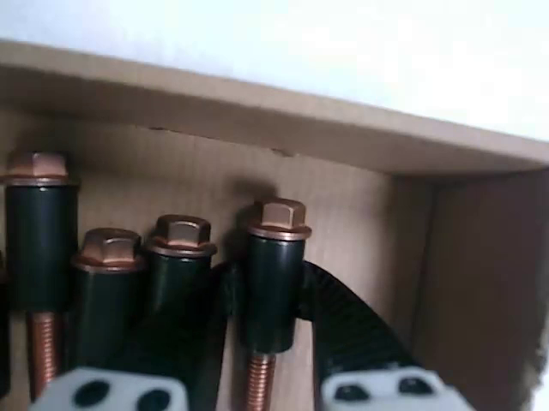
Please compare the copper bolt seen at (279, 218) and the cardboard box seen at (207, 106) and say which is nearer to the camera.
the cardboard box
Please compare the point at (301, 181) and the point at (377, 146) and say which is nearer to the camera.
the point at (377, 146)
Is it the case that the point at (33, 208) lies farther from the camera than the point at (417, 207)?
no
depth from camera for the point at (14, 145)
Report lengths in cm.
11.9 cm
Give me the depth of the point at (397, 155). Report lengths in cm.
10.4 cm
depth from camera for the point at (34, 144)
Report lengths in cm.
12.0 cm
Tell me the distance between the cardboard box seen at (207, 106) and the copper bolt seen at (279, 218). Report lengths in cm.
3.9 cm
